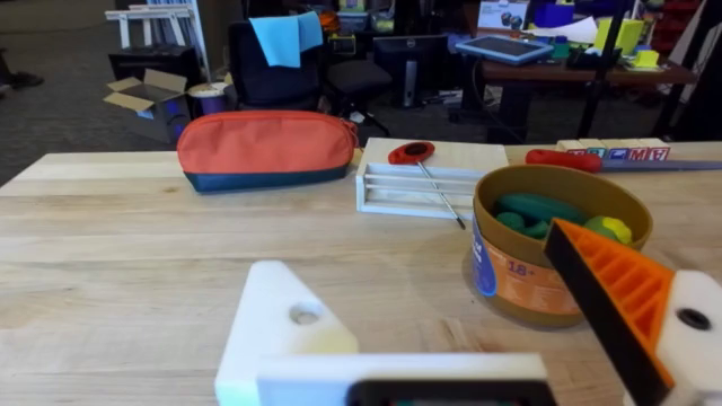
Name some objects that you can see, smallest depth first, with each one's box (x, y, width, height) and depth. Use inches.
1. green toy: [584, 215, 48, 30]; 12.1 in
2. brown plastic bucket: [473, 165, 179, 162]; 13.4 in
3. green toy: [495, 212, 31, 20]; 14.0 in
4. green toy: [521, 221, 28, 18]; 14.1 in
5. green toy: [496, 193, 92, 31]; 15.5 in
6. red screwdriver: [388, 142, 78, 88]; 20.2 in
7. white wooden box: [356, 138, 153, 82]; 20.5 in
8. red pencil case: [177, 111, 181, 82]; 21.6 in
9. red screwdriver: [526, 149, 196, 24]; 23.0 in
10. light blue cloth: [249, 11, 74, 57]; 73.8 in
11. black office chair: [227, 21, 95, 90]; 80.3 in
12. black office chair: [325, 60, 68, 78]; 95.1 in
13. cardboard box: [104, 69, 87, 74]; 108.0 in
14. black computer monitor: [373, 35, 76, 73]; 120.4 in

